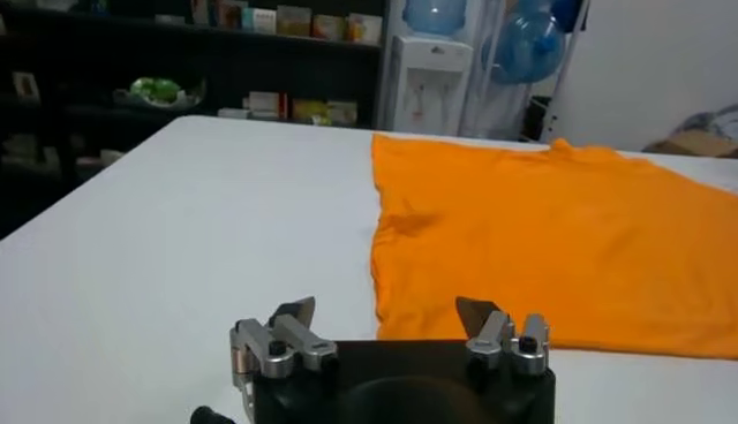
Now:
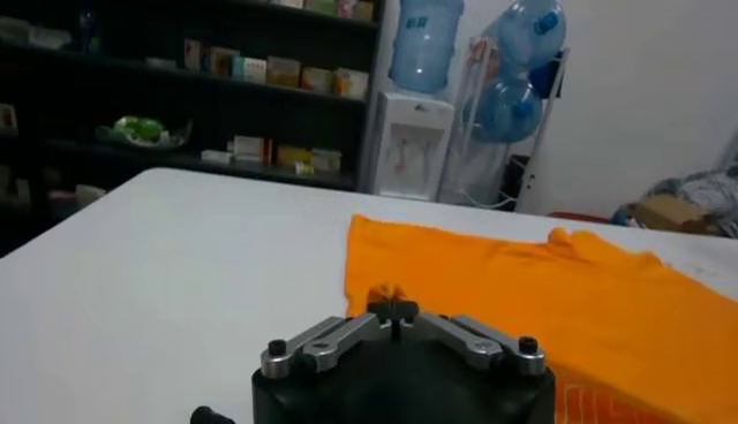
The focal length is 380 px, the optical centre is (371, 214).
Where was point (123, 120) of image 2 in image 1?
[139, 81]
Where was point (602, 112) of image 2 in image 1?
[630, 44]
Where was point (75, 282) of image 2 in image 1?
[136, 214]
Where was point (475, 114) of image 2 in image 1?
[494, 54]
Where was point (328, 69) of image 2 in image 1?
[339, 16]
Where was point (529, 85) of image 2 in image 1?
[552, 19]
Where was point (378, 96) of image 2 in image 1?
[393, 40]
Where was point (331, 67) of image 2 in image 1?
[342, 13]
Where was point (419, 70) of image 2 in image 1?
[434, 10]
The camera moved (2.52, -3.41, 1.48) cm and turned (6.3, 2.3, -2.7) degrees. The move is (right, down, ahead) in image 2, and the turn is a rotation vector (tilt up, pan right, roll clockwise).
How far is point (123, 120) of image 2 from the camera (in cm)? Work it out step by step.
Same point in image 1: (139, 81)
Lens distortion: small
Without the rotation = (139, 81) rotated by (-6.3, -2.3, 2.7) degrees = (131, 113)
Shift in x = 131 - 123 = 8 px, too small to triangulate
Estimated depth ≈ 162.2 cm
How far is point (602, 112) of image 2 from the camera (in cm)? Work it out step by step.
Same point in image 1: (630, 44)
Lens distortion: small
Without the rotation = (630, 44) rotated by (-6.3, -2.3, 2.7) degrees = (605, 107)
Shift in y = 107 - 112 = -5 px, too small to triangulate
Estimated depth ≈ 203.6 cm
